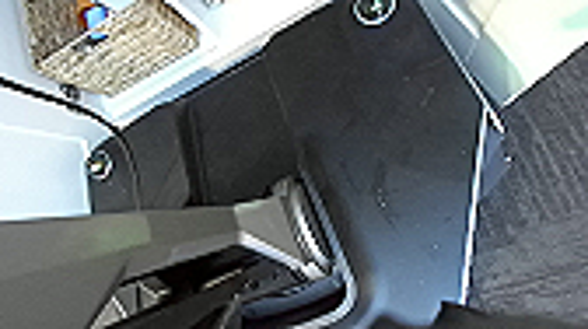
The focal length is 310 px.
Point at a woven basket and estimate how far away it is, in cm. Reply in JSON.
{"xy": [152, 36], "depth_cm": 66.7}
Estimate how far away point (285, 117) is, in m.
0.49
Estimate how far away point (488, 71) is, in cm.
51.0
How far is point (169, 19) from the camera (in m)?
0.66
